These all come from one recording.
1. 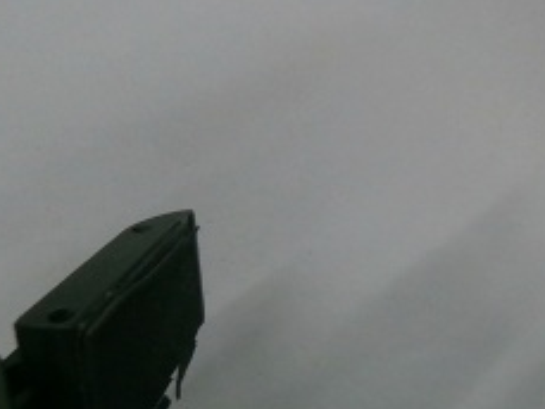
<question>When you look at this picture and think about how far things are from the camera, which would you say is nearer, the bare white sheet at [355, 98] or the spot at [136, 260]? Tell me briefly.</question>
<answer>Closer: the spot at [136, 260]</answer>
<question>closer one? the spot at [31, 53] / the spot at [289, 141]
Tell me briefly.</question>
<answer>Pretty sure it's the spot at [289, 141].</answer>
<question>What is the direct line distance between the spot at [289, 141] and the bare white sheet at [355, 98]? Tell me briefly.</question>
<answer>Around 2.5cm.</answer>
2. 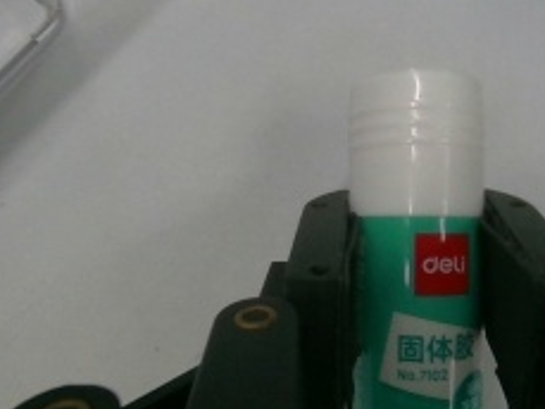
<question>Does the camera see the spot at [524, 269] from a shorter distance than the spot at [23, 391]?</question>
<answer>Yes</answer>
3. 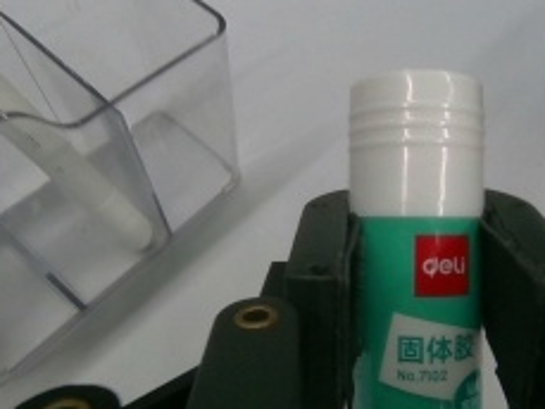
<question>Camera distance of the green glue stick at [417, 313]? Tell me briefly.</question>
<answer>7.9cm, roughly.</answer>
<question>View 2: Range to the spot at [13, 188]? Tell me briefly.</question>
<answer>13.6cm or so.</answer>
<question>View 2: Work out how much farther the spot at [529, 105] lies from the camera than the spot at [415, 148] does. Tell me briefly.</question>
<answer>The gap is 4.8cm.</answer>
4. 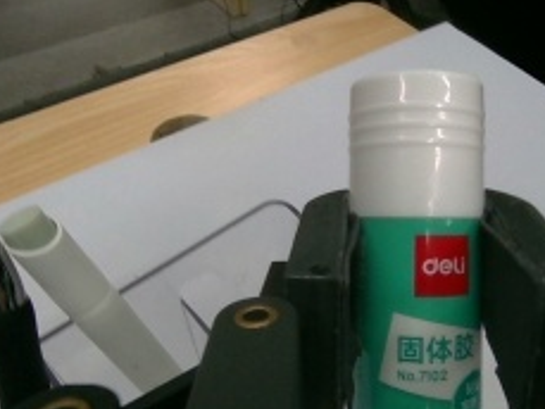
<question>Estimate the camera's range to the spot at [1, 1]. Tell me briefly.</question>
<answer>166.1cm or so.</answer>
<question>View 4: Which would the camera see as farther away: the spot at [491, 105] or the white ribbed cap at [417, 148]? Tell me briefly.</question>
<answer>The spot at [491, 105], by depth.</answer>
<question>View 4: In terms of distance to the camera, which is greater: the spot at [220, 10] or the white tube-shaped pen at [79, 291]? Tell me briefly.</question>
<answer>The spot at [220, 10] is the farther one.</answer>
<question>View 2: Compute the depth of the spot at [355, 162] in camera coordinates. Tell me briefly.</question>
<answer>Somewhere near 9.2cm.</answer>
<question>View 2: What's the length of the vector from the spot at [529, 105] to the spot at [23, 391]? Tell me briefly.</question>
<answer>The distance is about 14.1cm.</answer>
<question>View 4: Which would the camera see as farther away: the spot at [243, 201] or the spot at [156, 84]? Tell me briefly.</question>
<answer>The spot at [156, 84] sits farther back.</answer>
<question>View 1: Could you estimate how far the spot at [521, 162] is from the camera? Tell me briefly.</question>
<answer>Close to 13.6cm.</answer>
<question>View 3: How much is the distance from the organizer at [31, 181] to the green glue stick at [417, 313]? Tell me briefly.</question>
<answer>About 10.9cm, straight-line.</answer>
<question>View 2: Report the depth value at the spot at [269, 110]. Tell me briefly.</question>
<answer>Around 13.5cm.</answer>
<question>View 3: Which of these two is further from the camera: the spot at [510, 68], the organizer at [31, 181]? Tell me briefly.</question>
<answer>Looks like the spot at [510, 68].</answer>
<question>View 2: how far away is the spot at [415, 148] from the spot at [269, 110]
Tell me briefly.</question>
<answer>Around 6.1cm, point to point.</answer>
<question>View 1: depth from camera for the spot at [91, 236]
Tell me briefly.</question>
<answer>I'd estimate 13.8cm.</answer>
